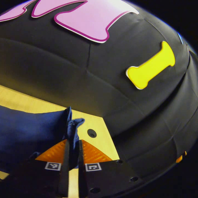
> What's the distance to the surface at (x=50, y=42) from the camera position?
6.4 inches
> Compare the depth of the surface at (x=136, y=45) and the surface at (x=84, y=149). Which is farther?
the surface at (x=136, y=45)
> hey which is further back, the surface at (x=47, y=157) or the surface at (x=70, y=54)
the surface at (x=70, y=54)
